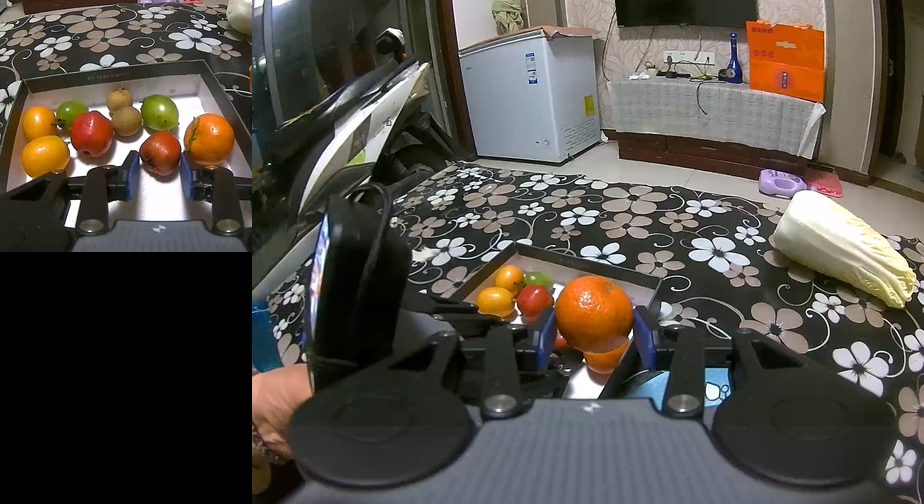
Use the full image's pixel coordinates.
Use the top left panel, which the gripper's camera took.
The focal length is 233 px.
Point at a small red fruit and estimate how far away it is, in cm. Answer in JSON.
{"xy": [160, 153], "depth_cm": 15.1}
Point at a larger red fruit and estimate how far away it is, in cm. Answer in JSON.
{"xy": [92, 134], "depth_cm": 16.5}
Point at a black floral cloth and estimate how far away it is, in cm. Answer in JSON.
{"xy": [99, 32], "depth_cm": 34.2}
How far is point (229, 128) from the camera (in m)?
0.167
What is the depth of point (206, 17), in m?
0.409
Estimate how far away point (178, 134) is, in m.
0.204
